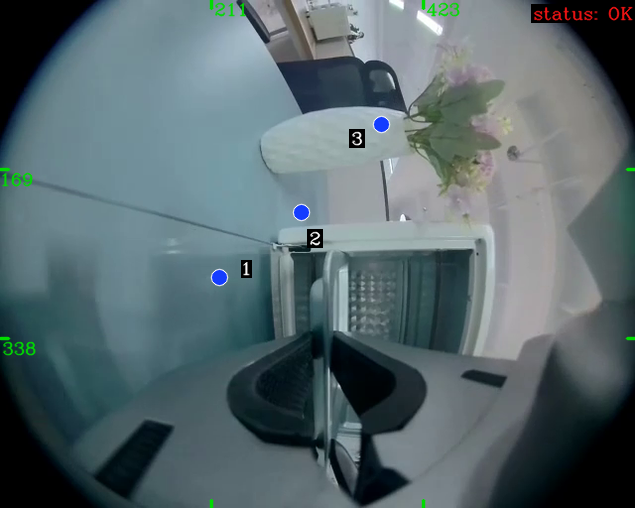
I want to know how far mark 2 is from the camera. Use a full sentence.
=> Mark 2 appears at a camera distance of 306 millimeters.
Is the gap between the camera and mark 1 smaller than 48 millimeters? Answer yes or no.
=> no
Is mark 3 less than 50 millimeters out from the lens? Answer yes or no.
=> no
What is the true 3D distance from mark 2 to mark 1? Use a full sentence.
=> Measured point to point, mark 2 and mark 1 are 226 millimeters apart.
